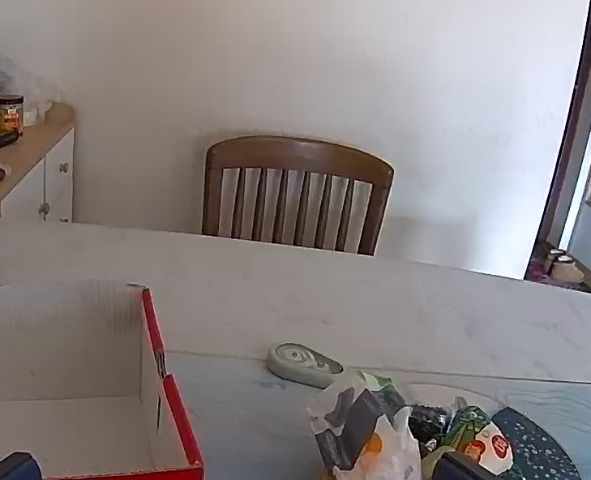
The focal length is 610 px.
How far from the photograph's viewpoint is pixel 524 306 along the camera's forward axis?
821mm

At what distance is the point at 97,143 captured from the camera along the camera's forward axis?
4.615 ft

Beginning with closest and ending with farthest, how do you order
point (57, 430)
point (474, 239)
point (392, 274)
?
point (57, 430)
point (392, 274)
point (474, 239)

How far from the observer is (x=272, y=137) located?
4.542 ft

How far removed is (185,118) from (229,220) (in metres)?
0.27

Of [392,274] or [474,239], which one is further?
[474,239]

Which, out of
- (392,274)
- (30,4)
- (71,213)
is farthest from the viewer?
(71,213)

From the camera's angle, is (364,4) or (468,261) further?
(468,261)

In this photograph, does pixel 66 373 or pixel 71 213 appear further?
pixel 71 213

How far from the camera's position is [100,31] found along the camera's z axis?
51.64 inches

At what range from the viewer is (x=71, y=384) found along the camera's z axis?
0.47 m

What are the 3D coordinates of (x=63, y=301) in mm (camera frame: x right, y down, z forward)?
(-179, 45, 446)

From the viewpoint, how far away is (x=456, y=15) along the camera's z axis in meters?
1.41

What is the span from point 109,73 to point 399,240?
33.64 inches

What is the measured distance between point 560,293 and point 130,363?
2.276 ft

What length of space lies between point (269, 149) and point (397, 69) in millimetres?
383

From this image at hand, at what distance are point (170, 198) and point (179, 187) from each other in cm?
3.5

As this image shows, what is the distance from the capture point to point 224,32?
1.36 m

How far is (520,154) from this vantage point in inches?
61.87

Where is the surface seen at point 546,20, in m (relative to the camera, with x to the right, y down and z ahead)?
(0.665, -0.588, 1.432)

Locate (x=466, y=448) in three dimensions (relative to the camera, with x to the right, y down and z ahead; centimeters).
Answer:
(14.0, 16.3, 45.3)

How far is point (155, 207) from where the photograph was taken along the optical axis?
1.49 m

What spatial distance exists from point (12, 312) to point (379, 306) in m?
0.45
